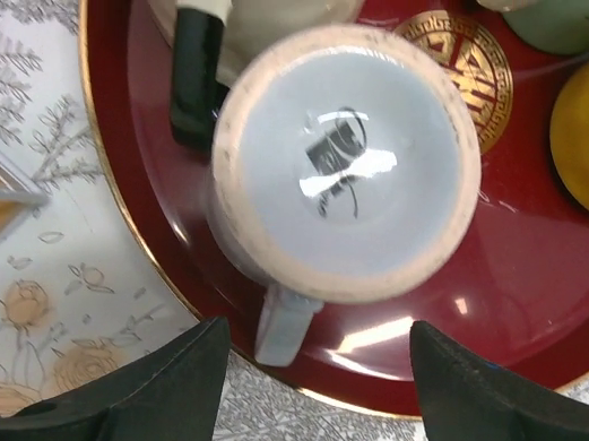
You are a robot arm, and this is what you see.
Treated as a south-up map, would the handle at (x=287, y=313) lie to the north of the mug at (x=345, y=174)? Answer: yes
Cutting away the image from the top down, is the mug gone before the handle? Answer: yes
